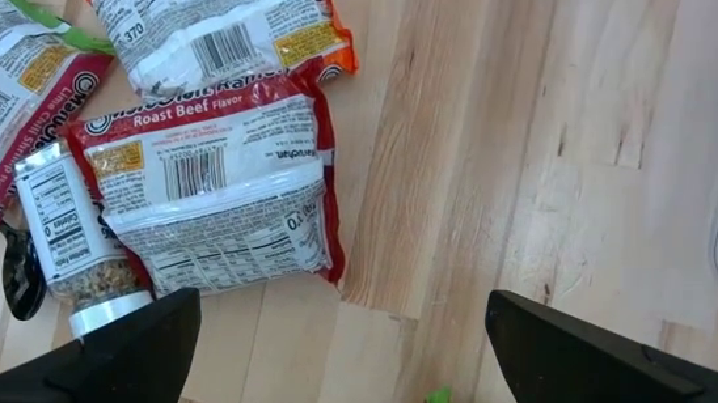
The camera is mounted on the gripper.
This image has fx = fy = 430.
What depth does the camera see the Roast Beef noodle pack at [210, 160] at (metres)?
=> 0.20 metres.
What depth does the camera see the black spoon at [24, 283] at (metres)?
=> 0.25 metres.
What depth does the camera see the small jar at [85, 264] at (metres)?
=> 0.22 metres.
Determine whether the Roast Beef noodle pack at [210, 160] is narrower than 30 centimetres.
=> Yep.
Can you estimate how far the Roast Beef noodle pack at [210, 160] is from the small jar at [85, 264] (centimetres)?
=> 9 centimetres.
